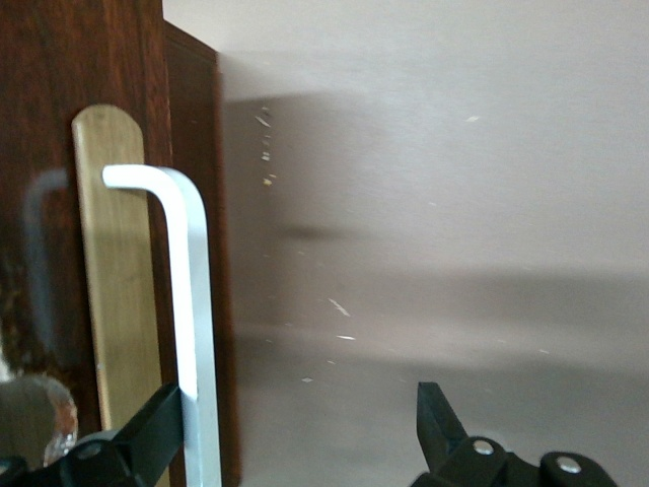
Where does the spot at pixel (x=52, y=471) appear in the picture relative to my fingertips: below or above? In the picture, the spot at pixel (x=52, y=471) is below the fingertips.
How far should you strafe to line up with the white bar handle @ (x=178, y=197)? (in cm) Probably 3.9 cm left.
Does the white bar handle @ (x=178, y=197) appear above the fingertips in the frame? Yes.
